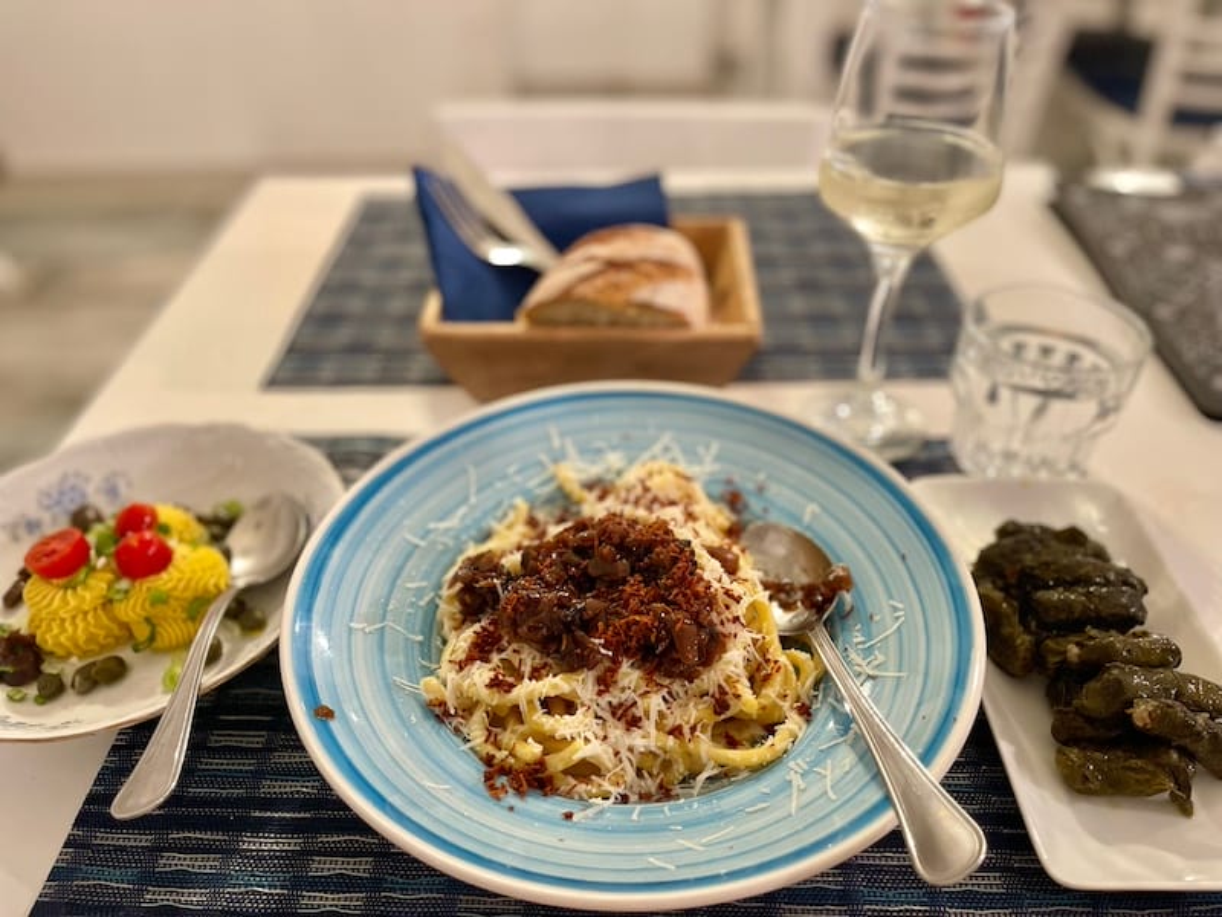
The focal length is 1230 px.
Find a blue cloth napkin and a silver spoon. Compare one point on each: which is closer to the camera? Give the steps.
Blue cloth napkin: at (553, 222), depth ≈ 75.7 cm
Silver spoon: at (895, 761), depth ≈ 44.9 cm
Comparison: 44.9 < 75.7
Answer: silver spoon
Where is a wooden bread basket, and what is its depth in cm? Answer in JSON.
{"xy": [611, 346], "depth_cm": 64.8}
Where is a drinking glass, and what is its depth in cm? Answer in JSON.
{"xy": [1040, 379], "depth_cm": 62.2}
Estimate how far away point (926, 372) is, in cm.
71.3
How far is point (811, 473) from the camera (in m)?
0.571
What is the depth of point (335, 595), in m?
0.509
